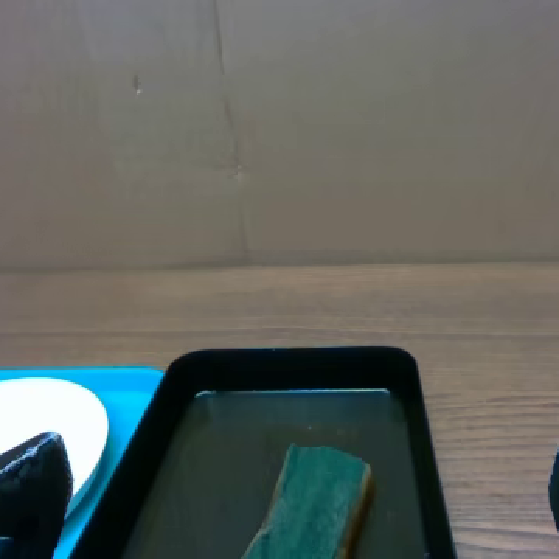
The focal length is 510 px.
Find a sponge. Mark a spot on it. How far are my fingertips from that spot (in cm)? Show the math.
Where the fingertips would meet: pixel (306, 462), depth ~ 9.5 cm
Sponge: pixel (312, 500), depth ~ 27.6 cm
Ahead = object depth - fingertip depth = 27.6 - 9.5 = 18.1 cm
Right of the fingertips ~ 0.3 cm
Down from the fingertips ~ 8.8 cm
Straight-line distance = sqrt(ahead**2 + right**2 + down**2) = sqrt(18.1**2 + 0.3**2 + 8.8**2) = 20.1 cm
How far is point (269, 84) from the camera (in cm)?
55.5
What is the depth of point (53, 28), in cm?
55.4
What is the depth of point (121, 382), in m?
0.427
